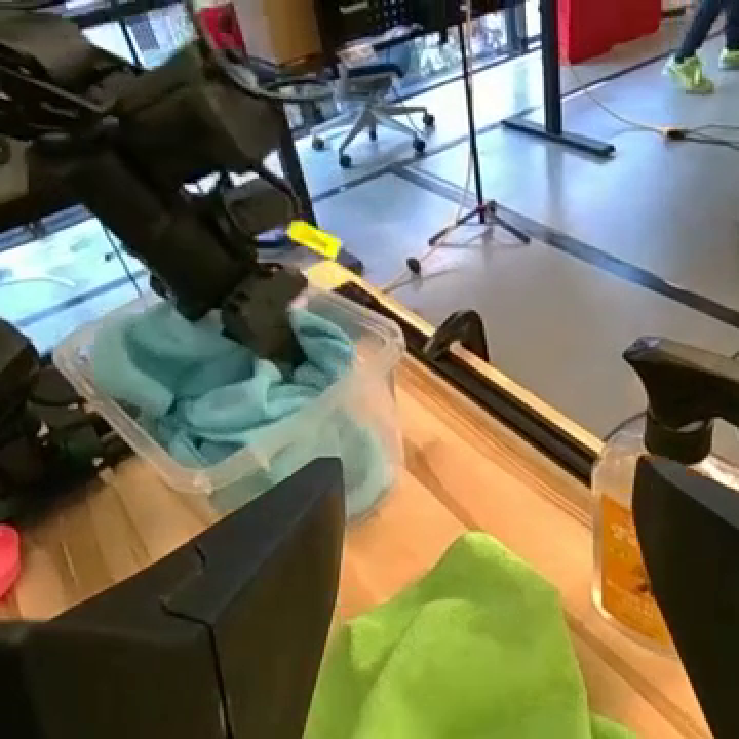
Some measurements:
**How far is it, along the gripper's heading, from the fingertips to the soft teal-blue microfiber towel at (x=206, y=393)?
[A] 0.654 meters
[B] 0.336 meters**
B

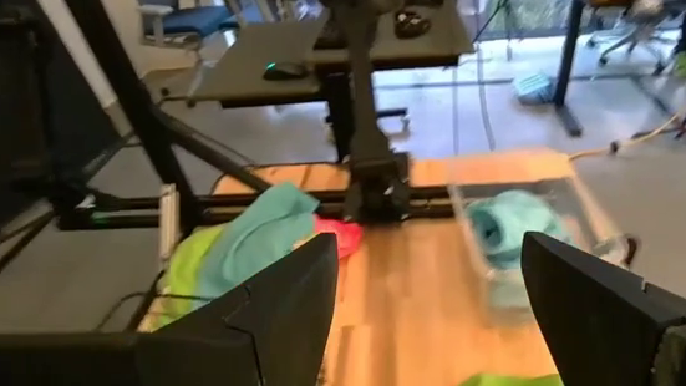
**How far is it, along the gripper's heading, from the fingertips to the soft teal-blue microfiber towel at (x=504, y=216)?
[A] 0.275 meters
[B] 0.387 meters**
B

